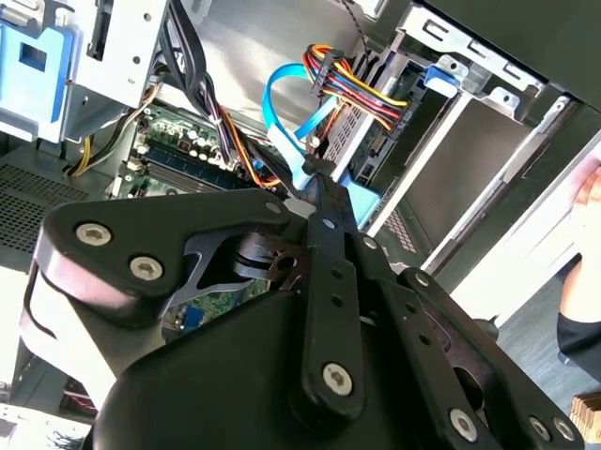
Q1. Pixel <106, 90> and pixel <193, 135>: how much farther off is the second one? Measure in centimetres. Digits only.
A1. 15.6

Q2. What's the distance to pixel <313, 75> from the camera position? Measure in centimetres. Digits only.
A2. 20.1

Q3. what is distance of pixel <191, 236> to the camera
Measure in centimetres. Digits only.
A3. 8.6

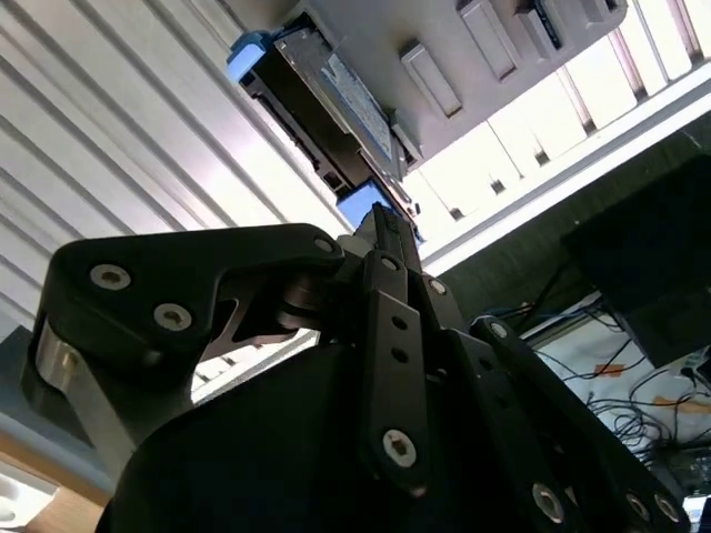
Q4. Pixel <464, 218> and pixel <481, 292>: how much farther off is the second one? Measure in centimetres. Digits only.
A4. 101.4

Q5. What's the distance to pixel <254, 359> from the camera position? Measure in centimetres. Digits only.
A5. 46.4

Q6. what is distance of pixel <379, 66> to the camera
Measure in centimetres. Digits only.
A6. 30.6

